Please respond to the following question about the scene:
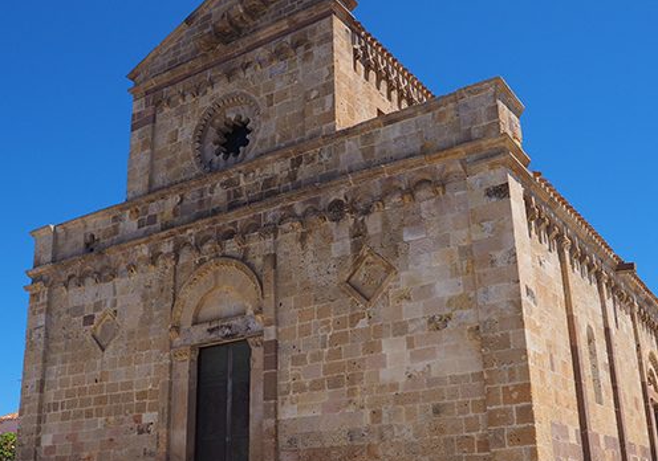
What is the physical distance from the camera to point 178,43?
54.1ft

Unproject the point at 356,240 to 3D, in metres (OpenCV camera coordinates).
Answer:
(0.41, 0.15, 11.65)

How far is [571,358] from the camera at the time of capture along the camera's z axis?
1153 cm

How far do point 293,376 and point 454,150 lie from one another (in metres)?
4.09

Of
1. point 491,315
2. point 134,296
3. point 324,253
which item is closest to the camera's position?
point 491,315

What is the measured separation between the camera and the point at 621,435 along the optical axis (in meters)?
13.1

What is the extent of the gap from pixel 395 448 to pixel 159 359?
16.2ft

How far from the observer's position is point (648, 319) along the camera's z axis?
58.2 ft

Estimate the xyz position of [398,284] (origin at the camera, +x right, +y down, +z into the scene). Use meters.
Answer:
(1.00, 0.77, 11.03)

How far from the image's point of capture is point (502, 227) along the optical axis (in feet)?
33.9

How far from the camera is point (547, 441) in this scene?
9531mm

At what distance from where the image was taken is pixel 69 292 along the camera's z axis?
50.6ft

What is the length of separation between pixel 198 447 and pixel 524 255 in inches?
242

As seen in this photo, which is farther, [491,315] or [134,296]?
[134,296]

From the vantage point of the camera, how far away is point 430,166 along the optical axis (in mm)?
11208

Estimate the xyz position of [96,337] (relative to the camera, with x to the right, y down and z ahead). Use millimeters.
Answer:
(-4351, 1999, 14503)

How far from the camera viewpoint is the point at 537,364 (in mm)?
9824

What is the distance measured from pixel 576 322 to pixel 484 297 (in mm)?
2602

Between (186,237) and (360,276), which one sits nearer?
(360,276)

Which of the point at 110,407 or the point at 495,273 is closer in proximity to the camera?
the point at 495,273

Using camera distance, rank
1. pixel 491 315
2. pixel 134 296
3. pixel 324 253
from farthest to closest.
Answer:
pixel 134 296
pixel 324 253
pixel 491 315

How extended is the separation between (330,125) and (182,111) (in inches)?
157

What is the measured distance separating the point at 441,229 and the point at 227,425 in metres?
4.71
